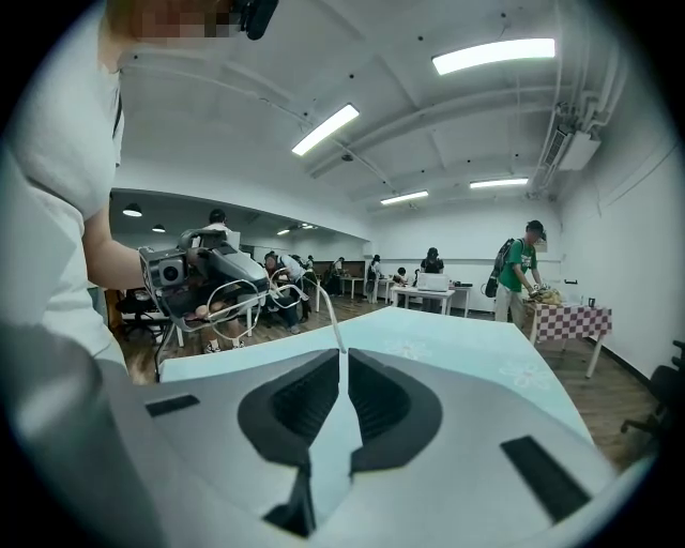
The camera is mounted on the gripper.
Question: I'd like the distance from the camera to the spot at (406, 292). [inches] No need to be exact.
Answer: 93 inches

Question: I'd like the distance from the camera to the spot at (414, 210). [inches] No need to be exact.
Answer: 184 inches

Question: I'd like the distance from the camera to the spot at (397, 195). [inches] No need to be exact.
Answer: 164 inches

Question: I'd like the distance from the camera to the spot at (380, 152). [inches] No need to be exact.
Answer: 118 inches

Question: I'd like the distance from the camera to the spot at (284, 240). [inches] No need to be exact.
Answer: 229 inches

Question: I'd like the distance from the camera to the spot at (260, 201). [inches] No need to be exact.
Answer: 123 inches

